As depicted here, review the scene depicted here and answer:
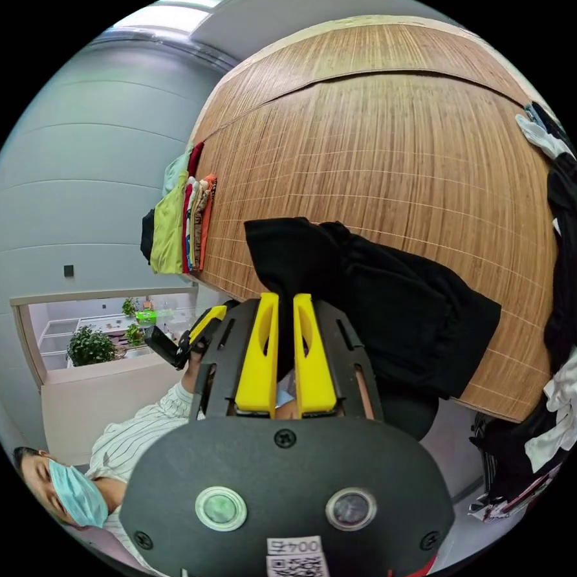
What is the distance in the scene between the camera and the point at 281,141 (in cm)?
45.7

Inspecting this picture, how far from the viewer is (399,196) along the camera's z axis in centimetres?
28.0

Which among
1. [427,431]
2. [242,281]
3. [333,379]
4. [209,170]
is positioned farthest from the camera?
[209,170]

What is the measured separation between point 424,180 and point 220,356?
0.407 m

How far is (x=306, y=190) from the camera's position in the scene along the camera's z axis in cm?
41.0

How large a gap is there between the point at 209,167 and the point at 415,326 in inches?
40.82

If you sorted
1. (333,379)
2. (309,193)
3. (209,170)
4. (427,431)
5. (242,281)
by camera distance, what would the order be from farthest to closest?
(209,170)
(242,281)
(309,193)
(427,431)
(333,379)

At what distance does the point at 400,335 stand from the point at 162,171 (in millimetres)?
2200

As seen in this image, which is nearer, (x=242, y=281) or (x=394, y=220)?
(x=394, y=220)

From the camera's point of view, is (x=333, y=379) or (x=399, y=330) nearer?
(x=333, y=379)

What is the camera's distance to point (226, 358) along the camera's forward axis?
0.239 ft

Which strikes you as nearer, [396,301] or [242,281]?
[396,301]

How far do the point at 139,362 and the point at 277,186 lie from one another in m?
2.331

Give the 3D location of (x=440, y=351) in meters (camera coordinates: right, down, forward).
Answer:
(0.252, 0.099, 0.221)

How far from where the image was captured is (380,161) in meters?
0.295

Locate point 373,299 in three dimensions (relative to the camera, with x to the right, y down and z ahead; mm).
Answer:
(153, 19, 302)

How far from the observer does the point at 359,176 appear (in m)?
0.327

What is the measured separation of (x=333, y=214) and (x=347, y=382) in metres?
0.372

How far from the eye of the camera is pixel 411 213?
0.269 metres

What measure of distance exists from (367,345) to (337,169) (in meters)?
0.385

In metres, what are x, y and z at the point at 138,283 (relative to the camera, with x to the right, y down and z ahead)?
(-1.548, -0.083, 1.479)

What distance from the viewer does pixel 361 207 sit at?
0.329m

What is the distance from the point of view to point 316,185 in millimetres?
393
